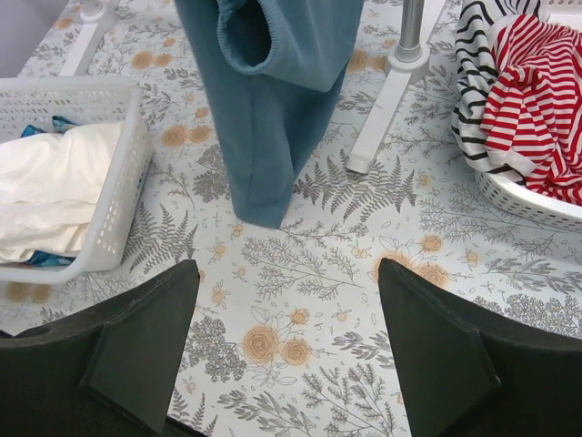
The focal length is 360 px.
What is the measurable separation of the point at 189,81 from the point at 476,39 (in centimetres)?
41.0

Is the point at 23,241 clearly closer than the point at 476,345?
No

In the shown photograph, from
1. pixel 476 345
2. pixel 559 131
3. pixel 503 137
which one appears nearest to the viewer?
pixel 476 345

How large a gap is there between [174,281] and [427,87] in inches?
18.58

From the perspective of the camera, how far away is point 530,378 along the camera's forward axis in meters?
0.055

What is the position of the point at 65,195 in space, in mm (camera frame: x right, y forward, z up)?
(-297, 466, 36)

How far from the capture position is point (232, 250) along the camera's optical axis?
1.484 ft

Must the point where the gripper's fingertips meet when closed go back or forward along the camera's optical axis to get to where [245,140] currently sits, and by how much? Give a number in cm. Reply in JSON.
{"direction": "forward", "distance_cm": 16.2}

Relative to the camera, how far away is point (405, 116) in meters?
0.472

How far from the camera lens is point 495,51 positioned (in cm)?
33.9

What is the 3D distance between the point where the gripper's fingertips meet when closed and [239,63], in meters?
0.143

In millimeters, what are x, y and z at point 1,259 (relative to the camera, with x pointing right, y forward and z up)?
(-340, 414, -43)

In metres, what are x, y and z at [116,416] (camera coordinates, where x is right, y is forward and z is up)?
(-0.040, 0.082, -0.045)

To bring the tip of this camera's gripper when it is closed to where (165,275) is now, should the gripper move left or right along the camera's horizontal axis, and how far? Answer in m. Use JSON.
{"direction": "left", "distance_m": 0.041}

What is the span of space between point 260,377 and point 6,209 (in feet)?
1.300

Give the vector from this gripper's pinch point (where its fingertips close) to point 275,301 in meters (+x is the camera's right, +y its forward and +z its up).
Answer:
(-0.017, 0.270, -0.074)

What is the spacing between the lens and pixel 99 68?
616 millimetres

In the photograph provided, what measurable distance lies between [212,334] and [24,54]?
0.680 m

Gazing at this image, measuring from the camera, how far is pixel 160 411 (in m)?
0.108

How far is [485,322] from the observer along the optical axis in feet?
0.268

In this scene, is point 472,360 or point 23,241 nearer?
point 472,360

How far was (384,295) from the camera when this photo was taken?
0.470 ft

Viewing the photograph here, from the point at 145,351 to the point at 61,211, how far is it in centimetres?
43.8

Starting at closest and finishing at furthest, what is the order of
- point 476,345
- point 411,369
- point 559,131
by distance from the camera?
point 476,345, point 411,369, point 559,131

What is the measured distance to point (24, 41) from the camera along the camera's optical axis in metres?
0.683

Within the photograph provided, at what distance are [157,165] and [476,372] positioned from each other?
0.518m
